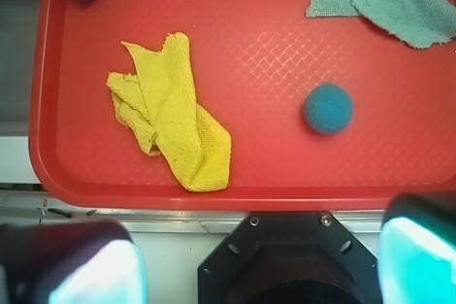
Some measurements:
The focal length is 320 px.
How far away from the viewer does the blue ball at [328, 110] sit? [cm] 25.0cm
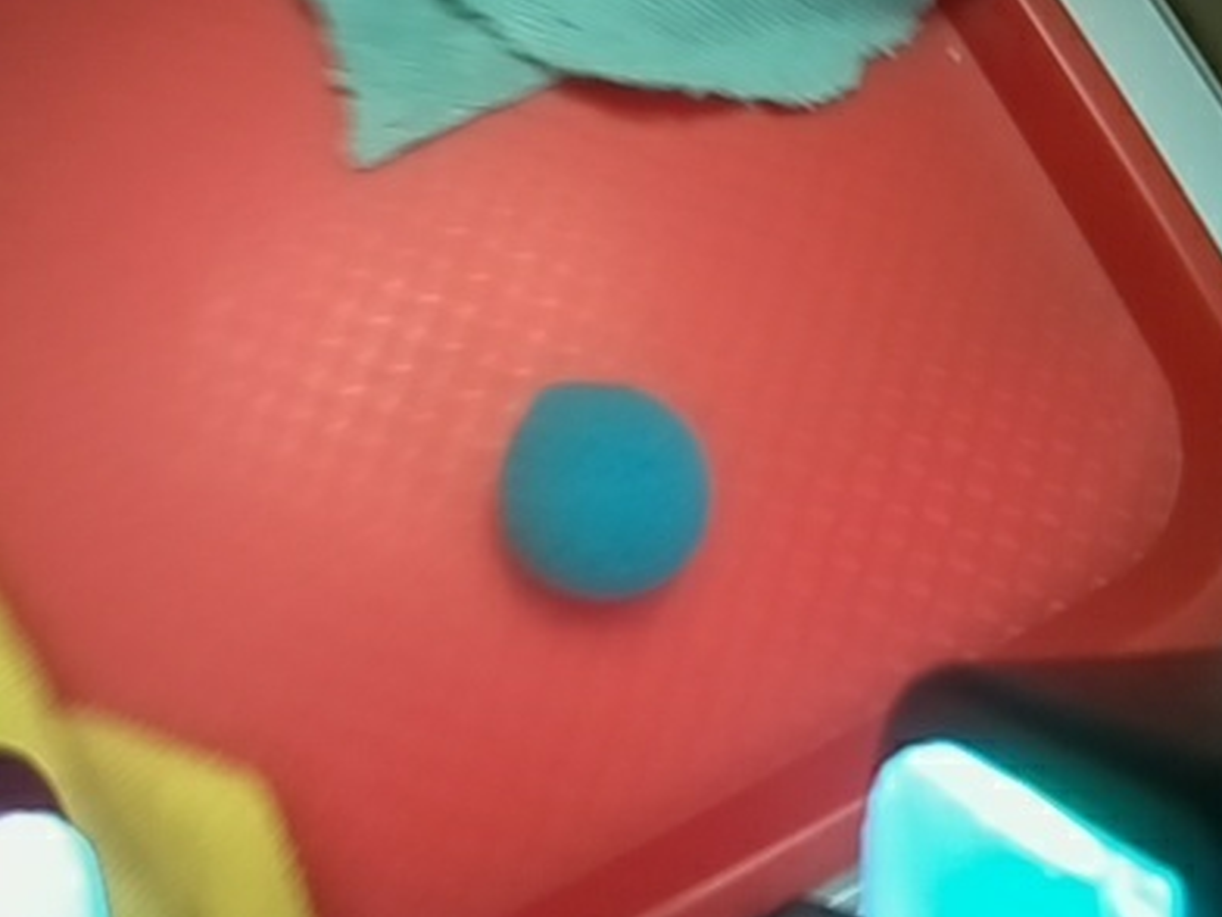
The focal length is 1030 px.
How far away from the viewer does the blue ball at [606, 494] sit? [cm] 18.2cm
